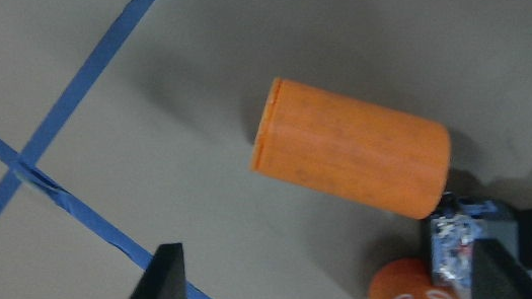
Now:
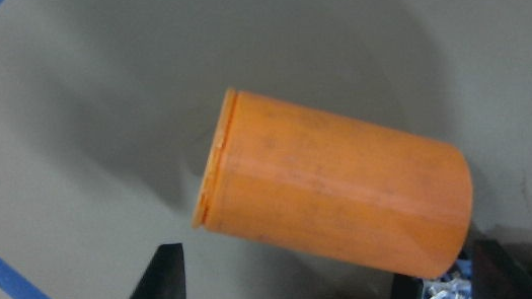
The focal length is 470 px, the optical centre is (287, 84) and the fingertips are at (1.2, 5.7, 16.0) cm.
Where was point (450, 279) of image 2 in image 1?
[453, 215]
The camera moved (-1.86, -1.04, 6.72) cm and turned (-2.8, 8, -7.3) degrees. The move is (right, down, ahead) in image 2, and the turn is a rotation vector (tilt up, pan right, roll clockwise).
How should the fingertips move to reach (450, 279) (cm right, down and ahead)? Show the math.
Match in image 1: (453, 215)
Lens distortion: small
With the camera's turn undone = (453, 215) rotated by (2.8, -8, 7.3) degrees = (365, 201)
Parallax in x = 365 - 450 = -85 px
Pixels from centre = 365 - 287 = 78 px
Depth = (focal length · move right - pixels from centre · move ahead) / parallax = (470 · (-1.86) - 78 · 6.72) / (-85) = (-874.2 - 524.16) / (-85) = -1398.36 / (-85) = 16.5 cm
Right of the camera = (x - centre x) · depth / focal length = (450 - 287) · 16.5 / 470 = 5.7 cm
Down from the camera = (y - centre y) · depth / focal length = (279 - 84) · 16.5 / 470 = 6.8 cm
From the fingertips = (right, down, depth) - fingertips = (5.7, 6.8, 16.5) - (1.2, 5.7, 16.0) = (4.5, 1.1, 0.5) cm
Would the fingertips close on that exact spot? maybe
